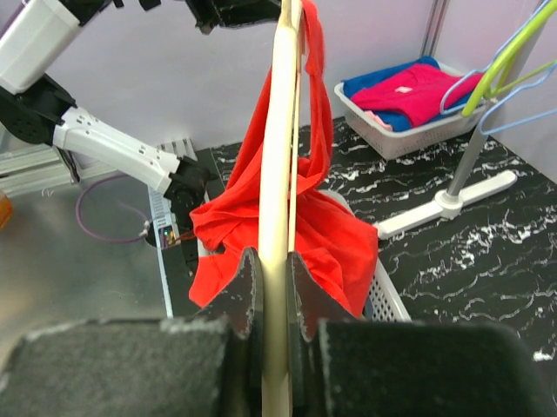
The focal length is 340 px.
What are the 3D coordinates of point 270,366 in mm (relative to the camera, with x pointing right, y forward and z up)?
(-4, 107, -48)

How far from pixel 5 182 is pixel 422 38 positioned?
3.866 feet

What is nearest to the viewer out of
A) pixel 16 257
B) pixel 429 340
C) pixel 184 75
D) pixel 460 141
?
pixel 429 340

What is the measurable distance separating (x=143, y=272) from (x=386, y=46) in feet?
2.792

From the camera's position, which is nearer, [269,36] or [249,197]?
[249,197]

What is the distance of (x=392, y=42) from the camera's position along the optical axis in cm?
93.6

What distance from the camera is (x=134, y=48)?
29.08 inches

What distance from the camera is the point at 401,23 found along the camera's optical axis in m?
0.904

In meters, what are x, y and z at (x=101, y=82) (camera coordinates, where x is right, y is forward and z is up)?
(-0.408, 0.762, 0.294)

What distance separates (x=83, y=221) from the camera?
745 millimetres

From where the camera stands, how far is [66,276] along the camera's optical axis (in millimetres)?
647

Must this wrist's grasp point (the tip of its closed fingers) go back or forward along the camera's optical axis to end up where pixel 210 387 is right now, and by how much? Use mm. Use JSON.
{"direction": "back", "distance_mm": 107}

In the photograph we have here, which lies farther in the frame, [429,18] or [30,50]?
[429,18]

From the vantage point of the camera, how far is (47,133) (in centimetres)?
51.8

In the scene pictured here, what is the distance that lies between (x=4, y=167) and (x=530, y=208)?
4.185ft

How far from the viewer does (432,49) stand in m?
0.977

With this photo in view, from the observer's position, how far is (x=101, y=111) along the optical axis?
806 millimetres

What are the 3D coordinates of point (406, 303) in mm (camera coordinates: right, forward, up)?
(214, 583, -157)

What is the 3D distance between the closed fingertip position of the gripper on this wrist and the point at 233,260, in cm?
33.9

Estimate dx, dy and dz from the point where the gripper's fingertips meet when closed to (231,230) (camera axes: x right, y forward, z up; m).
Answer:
(-0.070, 0.344, -0.007)

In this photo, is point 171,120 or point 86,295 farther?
point 171,120

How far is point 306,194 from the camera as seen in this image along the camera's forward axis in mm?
530

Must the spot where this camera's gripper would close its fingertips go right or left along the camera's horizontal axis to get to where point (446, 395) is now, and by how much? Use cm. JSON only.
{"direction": "right", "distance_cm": 1.6}

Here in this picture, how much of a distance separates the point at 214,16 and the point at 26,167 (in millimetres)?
795

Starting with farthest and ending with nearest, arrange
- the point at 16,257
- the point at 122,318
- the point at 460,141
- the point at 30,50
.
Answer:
the point at 460,141, the point at 16,257, the point at 122,318, the point at 30,50

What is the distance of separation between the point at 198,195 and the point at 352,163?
0.398m

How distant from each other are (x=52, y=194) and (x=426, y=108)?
888 mm
